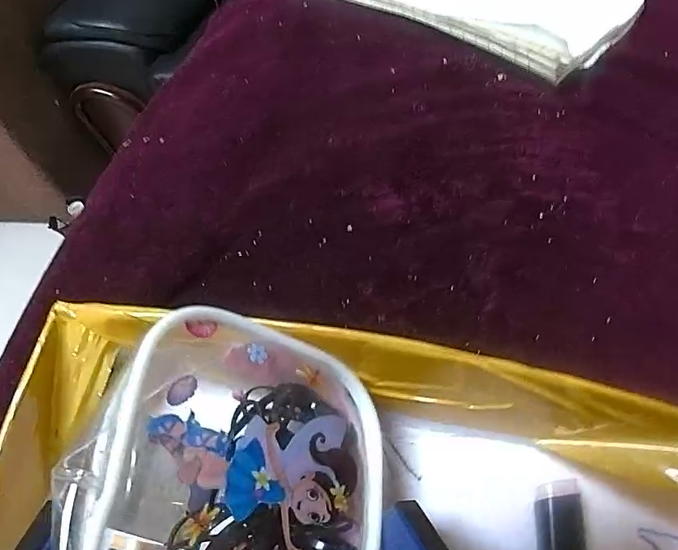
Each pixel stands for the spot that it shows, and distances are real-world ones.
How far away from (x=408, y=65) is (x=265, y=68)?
6.8 cm

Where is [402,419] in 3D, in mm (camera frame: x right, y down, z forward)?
(19, 40, 138)

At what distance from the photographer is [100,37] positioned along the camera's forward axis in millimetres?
864

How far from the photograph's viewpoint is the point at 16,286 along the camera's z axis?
1.19 m

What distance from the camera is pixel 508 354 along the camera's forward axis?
0.486ft

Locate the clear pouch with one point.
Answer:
(222, 546)

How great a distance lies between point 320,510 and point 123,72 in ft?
3.45

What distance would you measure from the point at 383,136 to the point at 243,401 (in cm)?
13.7

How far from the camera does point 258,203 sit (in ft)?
0.62

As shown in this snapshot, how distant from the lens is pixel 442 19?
0.23 metres

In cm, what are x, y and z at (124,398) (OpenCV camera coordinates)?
(-3.9, 2.2, 8.4)

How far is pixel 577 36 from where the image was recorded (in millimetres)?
220

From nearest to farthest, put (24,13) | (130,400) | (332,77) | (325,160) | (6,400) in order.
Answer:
(130,400), (6,400), (325,160), (332,77), (24,13)

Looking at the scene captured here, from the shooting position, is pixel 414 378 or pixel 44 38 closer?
pixel 414 378

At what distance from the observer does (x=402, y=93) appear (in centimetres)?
21.4

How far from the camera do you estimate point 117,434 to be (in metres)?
0.08

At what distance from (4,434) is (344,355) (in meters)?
0.09

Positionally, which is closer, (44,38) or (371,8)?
(371,8)
